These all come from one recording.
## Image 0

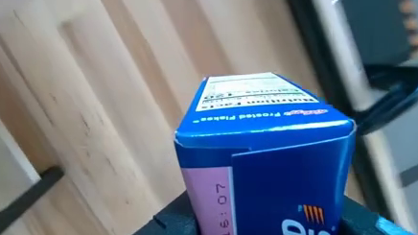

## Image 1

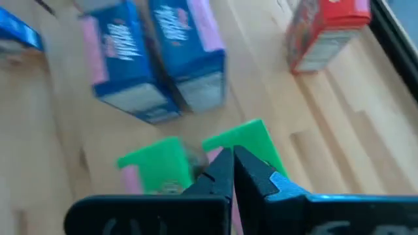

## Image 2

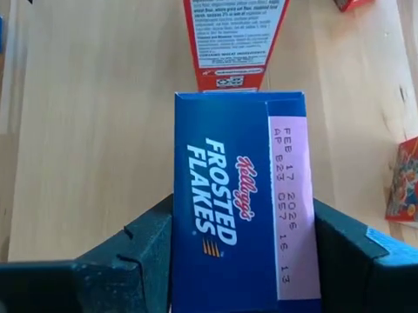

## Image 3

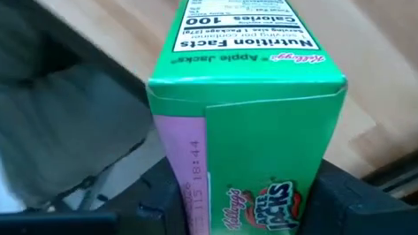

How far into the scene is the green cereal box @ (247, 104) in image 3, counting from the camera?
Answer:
6.0 centimetres
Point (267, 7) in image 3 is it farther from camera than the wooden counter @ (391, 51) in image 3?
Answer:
no
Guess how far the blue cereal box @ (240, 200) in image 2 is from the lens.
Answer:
8.3 centimetres
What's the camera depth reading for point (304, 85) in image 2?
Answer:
27.0 centimetres
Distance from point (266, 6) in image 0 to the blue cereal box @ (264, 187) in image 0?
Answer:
24.4 centimetres
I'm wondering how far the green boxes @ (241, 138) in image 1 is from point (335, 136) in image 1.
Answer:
22.1 centimetres
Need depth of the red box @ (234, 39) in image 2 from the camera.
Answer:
13.6 centimetres
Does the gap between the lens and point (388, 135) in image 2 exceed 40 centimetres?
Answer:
no
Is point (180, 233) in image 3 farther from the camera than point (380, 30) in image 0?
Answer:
no
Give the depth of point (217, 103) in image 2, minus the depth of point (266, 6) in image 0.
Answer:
-19.1 centimetres
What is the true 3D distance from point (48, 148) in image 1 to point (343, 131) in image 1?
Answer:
43.1 centimetres
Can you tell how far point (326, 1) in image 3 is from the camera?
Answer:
22.0 centimetres
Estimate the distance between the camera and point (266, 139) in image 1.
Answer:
13.6 centimetres
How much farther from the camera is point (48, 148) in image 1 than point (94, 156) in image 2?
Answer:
9.7 centimetres
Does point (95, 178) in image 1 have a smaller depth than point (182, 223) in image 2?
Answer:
no
